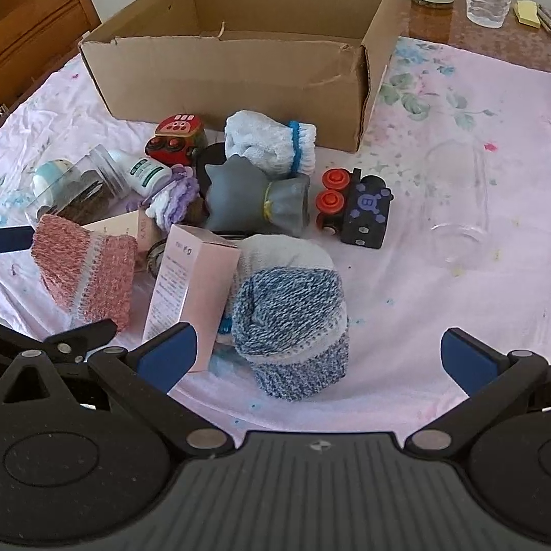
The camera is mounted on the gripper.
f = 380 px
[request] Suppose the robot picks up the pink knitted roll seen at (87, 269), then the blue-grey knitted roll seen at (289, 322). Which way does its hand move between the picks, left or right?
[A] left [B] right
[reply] [B]
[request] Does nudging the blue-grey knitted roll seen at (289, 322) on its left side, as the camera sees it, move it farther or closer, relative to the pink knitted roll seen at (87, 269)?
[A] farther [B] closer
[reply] [A]
